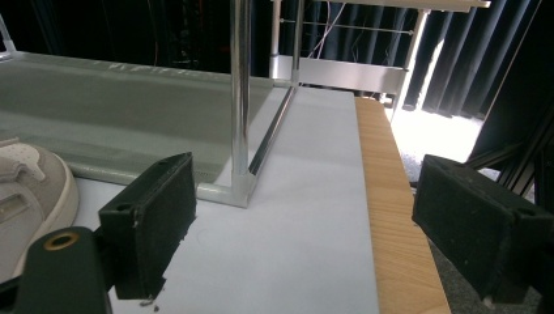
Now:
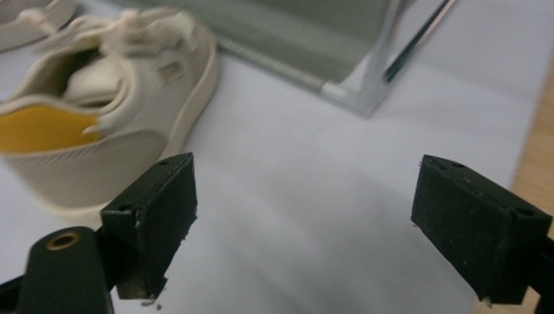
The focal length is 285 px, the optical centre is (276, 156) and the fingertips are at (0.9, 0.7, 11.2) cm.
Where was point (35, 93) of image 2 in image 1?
out of view
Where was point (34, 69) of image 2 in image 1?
out of view
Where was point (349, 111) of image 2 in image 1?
[227, 205]
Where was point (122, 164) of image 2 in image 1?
out of view
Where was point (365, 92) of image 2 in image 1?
[236, 184]
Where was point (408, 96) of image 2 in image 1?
[274, 182]
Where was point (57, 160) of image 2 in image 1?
out of view
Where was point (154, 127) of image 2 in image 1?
out of view
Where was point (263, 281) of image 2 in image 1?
out of view
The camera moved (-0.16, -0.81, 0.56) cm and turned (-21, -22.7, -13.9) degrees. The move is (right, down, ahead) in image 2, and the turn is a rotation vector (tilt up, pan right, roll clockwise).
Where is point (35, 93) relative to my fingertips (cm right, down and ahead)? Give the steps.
Same point in image 1: out of view, so can't triangulate
Depth by eye ≈ 12.8 cm
Right of the camera = (x − centre x) × depth ÷ focal length = (35 − 276) × 12.8 ÷ 285 = -10.8 cm
Down from the camera = (y − centre y) × depth ÷ focal length = (93 − 156) × 12.8 ÷ 285 = -2.8 cm
From the fingertips = (right, down, depth) − fingertips = (-10.8, -2.8, 12.8) − (0.9, 0.7, 11.2) = (-11.7, -3.5, 1.6) cm
If I closed now, would that point be between the fingertips? no
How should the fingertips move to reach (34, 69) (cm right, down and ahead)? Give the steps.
Same point in image 1: out of view, so can't triangulate
Depth by eye ≈ 12.7 cm
Right of the camera = (x − centre x) × depth ÷ focal length = (34 − 276) × 12.7 ÷ 285 = -10.8 cm
Down from the camera = (y − centre y) × depth ÷ focal length = (69 − 156) × 12.7 ÷ 285 = -3.9 cm
From the fingertips = (right, down, depth) − fingertips = (-10.8, -3.9, 12.7) − (0.9, 0.7, 11.2) = (-11.7, -4.6, 1.5) cm
If I closed now, would that point be between the fingertips? no
